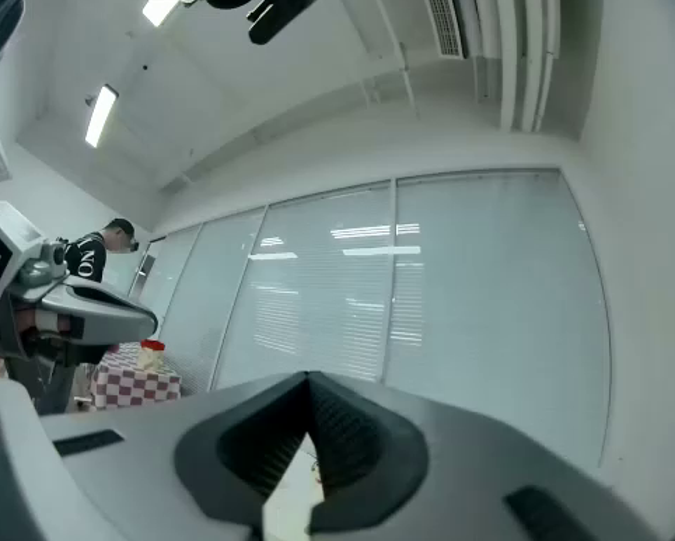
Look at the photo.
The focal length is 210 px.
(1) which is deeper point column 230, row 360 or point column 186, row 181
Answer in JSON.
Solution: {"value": "point column 186, row 181"}
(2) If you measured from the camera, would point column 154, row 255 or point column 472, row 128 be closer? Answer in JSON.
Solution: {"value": "point column 472, row 128"}
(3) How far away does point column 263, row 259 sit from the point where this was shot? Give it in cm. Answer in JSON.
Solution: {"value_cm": 146}
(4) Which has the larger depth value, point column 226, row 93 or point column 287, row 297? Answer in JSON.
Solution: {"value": "point column 226, row 93"}
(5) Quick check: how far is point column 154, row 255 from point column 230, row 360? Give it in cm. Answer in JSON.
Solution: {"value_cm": 272}
